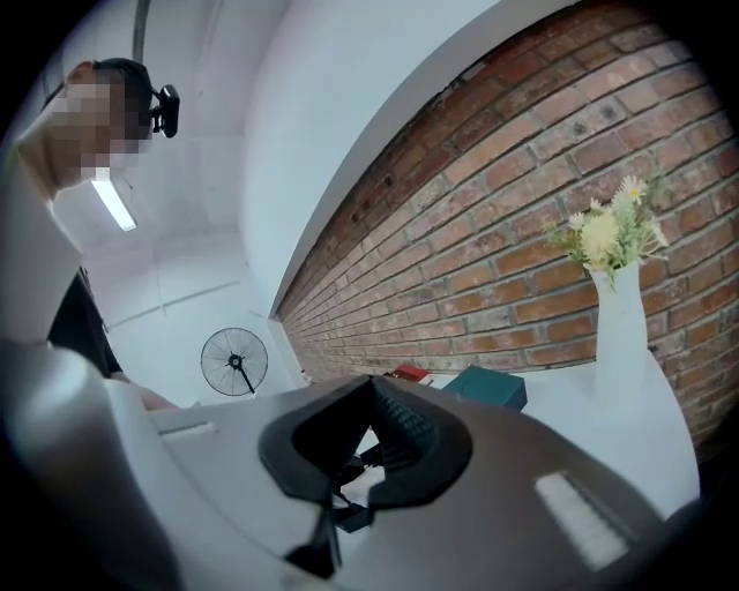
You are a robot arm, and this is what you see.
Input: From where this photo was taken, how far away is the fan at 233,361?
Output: 167.8 cm.
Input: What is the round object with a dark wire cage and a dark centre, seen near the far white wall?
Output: A fan
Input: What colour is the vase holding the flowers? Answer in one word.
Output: White
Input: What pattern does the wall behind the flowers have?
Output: Rows of bricks
